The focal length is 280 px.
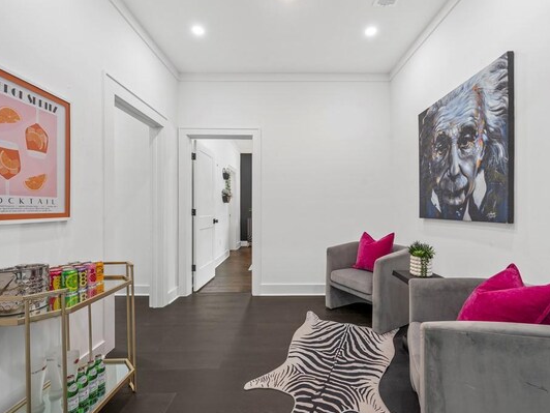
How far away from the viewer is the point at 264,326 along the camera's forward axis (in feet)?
8.71

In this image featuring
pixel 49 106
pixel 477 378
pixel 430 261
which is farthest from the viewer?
pixel 430 261

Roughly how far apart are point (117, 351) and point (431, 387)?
234 cm

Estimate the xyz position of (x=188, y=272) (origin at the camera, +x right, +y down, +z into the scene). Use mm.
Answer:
(-1101, 857, 3631)

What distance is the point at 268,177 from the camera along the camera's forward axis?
142 inches

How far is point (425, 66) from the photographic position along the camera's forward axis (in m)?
2.70

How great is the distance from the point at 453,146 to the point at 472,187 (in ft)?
1.37

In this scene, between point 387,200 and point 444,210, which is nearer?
point 444,210

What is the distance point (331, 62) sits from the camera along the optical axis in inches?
130

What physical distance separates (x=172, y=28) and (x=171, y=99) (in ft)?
2.79

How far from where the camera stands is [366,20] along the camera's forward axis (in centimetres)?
255

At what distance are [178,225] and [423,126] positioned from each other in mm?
3014

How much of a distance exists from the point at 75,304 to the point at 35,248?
1.63 ft

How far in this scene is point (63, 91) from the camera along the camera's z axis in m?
1.82

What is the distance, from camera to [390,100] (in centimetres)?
356

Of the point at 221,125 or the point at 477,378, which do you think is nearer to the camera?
the point at 477,378

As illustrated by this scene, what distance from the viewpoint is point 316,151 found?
3605mm

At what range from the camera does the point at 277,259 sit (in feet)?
11.9

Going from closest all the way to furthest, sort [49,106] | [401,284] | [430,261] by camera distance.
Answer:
1. [49,106]
2. [430,261]
3. [401,284]

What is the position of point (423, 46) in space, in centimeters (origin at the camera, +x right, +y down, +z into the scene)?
(150, -161, 274)

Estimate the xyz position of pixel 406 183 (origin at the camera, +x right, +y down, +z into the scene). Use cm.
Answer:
(152, -26, 311)

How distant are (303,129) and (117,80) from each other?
207cm

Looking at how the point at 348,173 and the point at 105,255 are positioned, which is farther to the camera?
the point at 348,173
